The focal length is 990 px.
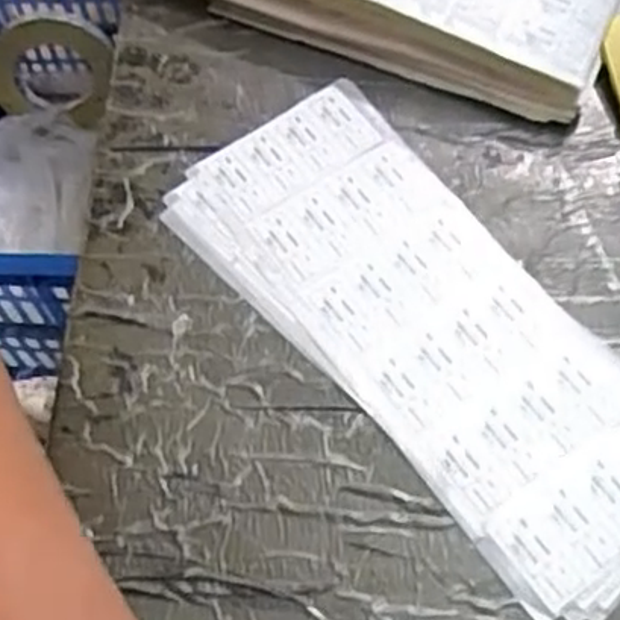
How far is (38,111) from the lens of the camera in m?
1.014

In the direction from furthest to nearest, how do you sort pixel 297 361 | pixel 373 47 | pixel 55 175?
pixel 55 175 > pixel 373 47 > pixel 297 361

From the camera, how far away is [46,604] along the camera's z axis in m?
0.280

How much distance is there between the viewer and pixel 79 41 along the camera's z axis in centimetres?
101.0

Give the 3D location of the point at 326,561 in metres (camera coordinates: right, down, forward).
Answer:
(0.007, 0.099, 0.388)

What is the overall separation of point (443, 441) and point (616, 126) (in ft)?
0.601

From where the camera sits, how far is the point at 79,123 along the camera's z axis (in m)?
1.045

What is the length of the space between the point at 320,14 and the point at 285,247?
0.125 metres

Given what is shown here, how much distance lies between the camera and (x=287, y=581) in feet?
1.258

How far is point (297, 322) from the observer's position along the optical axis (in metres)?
0.434

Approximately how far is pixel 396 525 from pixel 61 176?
719 mm

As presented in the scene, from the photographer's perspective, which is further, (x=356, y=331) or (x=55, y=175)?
(x=55, y=175)

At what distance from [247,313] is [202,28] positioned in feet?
0.540

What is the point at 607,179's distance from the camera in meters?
0.462

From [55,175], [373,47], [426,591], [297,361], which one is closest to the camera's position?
[426,591]

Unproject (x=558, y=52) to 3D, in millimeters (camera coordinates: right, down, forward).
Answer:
(116, -120, 463)

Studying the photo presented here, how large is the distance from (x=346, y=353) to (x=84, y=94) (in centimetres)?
72.5

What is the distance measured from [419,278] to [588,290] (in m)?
0.075

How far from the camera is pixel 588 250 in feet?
1.463

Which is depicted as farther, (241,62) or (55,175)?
(55,175)

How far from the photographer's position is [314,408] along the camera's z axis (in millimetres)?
416

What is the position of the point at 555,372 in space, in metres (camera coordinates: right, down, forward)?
(0.104, 0.026, 0.420)

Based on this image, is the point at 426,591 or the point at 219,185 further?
the point at 219,185
